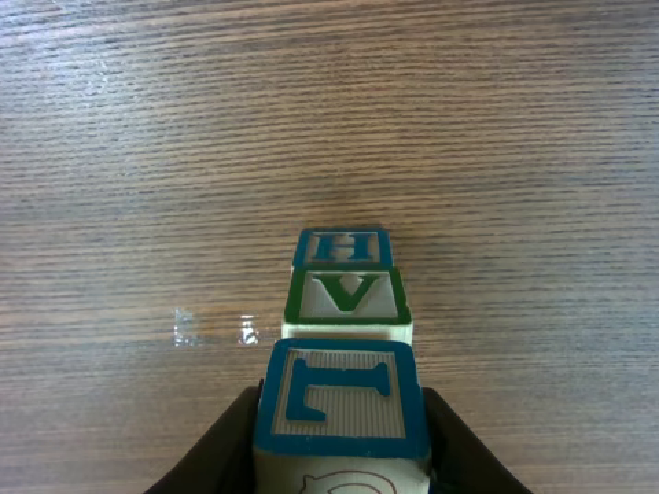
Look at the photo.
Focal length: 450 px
For the surface at (144, 465) and the surface at (218, 288), whose distance to the camera is larger? Answer: surface at (144, 465)
Is the surface at (88, 150) or the surface at (326, 434) the nearer one? Answer: surface at (326, 434)
I want to know how far the surface at (265, 275) is from the camera. Use inches. Leave out the unit. Answer: 6.4
how far away is the surface at (429, 135) from the camera in this shot
Use inches. Leave out the unit. Answer: 5.6
Compute the depth of the surface at (32, 281) in camera coordinates. Use inches. Leave out the unit. Answer: 6.5
